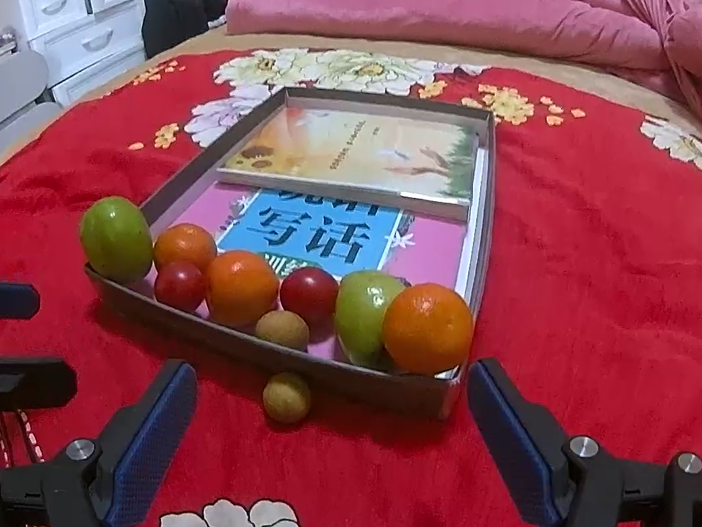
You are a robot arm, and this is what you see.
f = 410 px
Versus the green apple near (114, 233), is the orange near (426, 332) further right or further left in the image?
Right
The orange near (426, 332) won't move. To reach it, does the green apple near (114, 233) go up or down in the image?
Down
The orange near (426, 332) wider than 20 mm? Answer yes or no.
Yes
